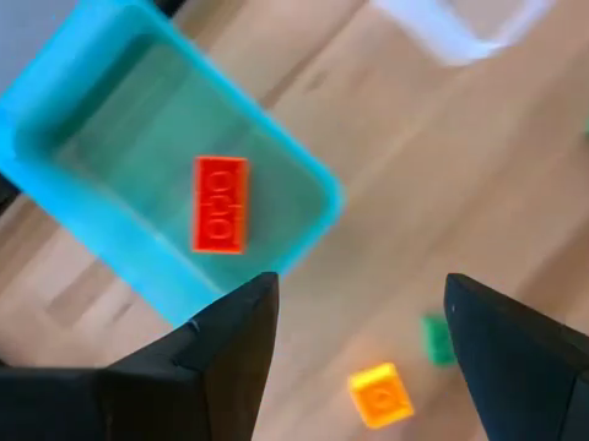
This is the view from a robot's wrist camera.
**If the photo were rotated 90 degrees clockwise, which would be further left: the small orange block located at [381, 397] or the red-orange block located at [220, 170]?**
The small orange block.

**Which image half, left or right, should the arm drop a lid in so it shares a side with the green block located at [437, 342]?**
Right.

**If the green block located at [437, 342] and the red-orange block located at [220, 170] swapped places, would the green block located at [437, 342] end up farther left in the picture?**
Yes.

**If a vertical line swept across the image from right to left, which would it hit last: the small orange block located at [381, 397] or the red-orange block located at [220, 170]?**
The red-orange block.

**If someone viewed this photo upside down, would the red-orange block located at [220, 170] look higher than the green block located at [437, 342] to them?**
No.

